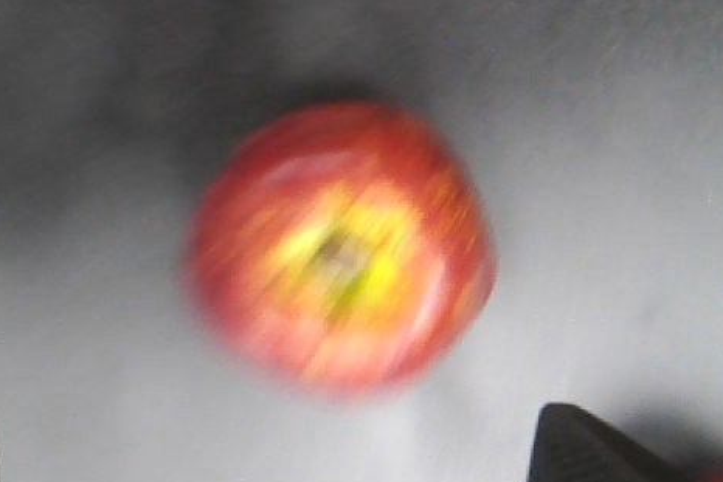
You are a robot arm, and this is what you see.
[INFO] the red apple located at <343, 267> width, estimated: 6.2 cm.
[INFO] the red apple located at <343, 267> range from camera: 15.2 cm.
